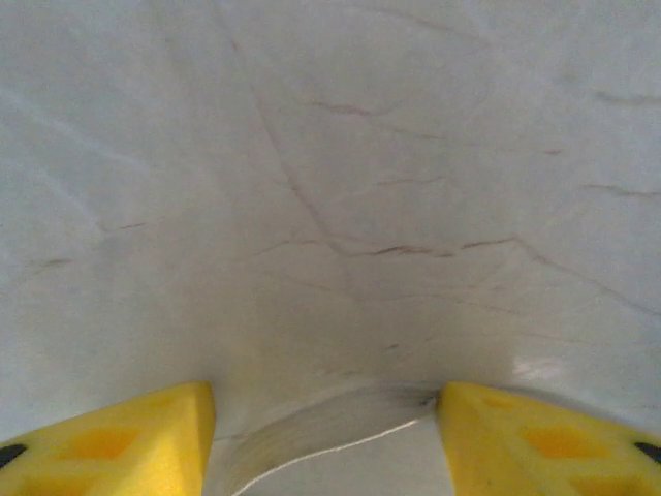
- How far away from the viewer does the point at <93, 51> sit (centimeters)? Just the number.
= 7.1
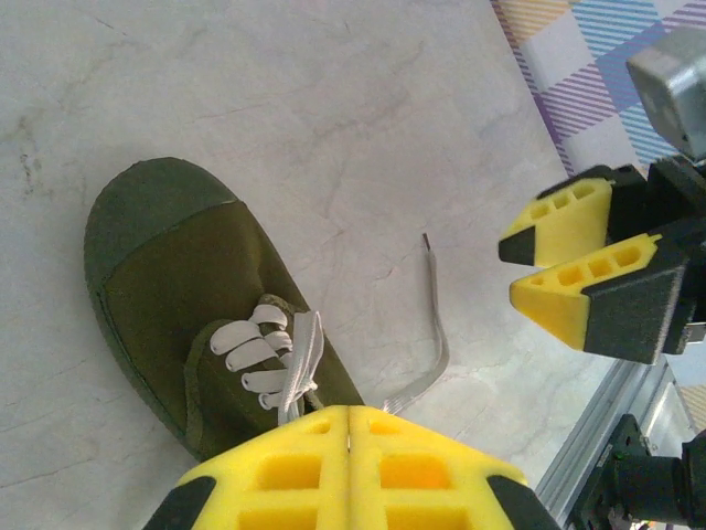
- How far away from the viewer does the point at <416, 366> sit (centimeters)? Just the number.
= 34.2
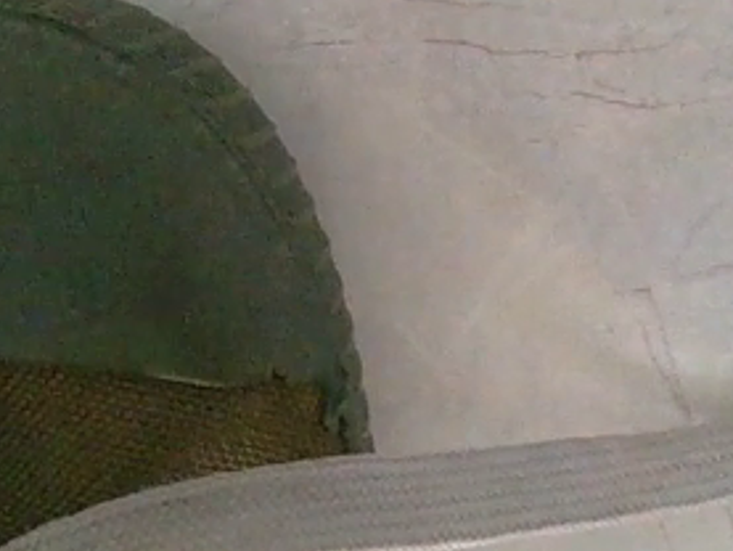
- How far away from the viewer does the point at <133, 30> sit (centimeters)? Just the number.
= 10.6
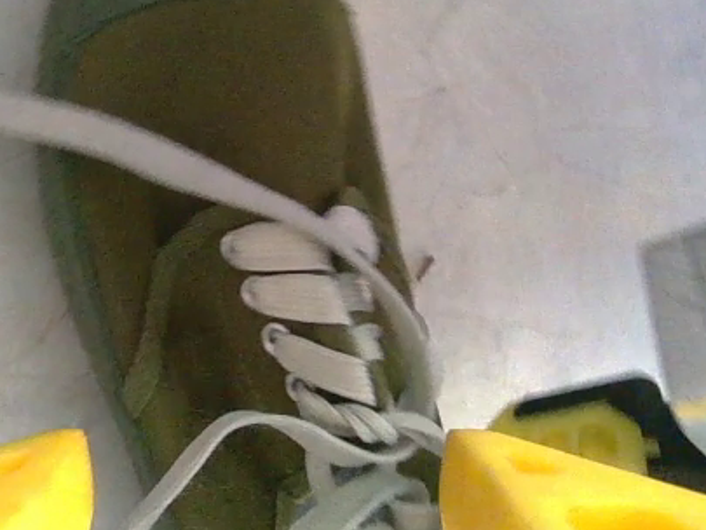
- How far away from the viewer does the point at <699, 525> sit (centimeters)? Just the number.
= 7.3
